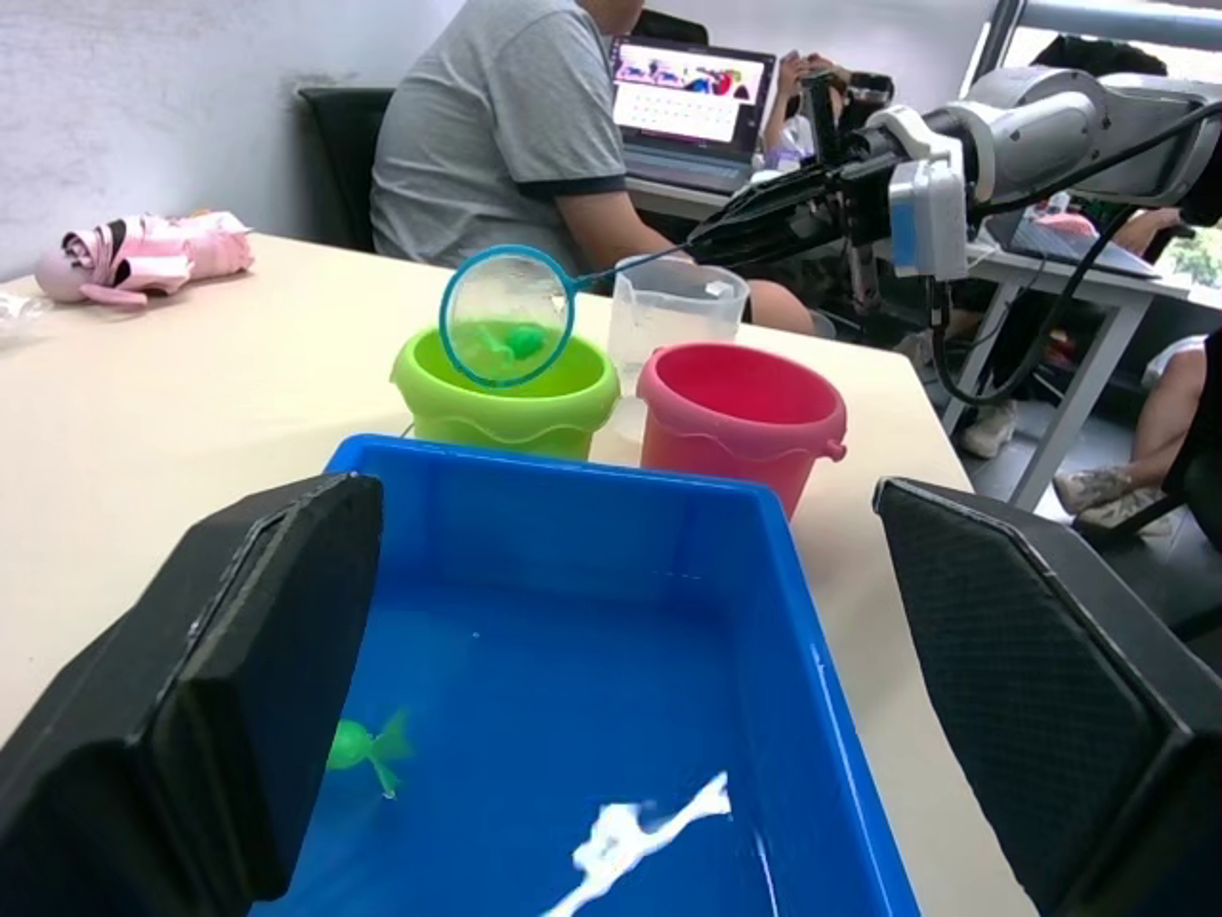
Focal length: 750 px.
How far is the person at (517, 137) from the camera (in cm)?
96.6
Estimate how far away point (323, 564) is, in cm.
7.6
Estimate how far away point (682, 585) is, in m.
0.344
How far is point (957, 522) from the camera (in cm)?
8.2
